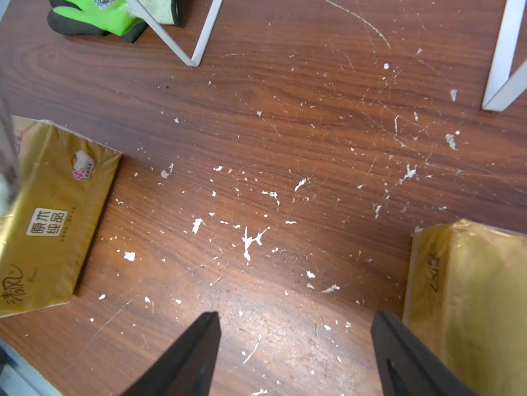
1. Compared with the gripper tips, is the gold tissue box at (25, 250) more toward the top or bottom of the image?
top
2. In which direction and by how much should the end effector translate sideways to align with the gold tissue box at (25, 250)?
left 0.238 meters
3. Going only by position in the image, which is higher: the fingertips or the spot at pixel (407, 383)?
the fingertips
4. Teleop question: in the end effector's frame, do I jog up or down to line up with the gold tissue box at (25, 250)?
down
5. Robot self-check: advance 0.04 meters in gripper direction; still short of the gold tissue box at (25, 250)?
yes
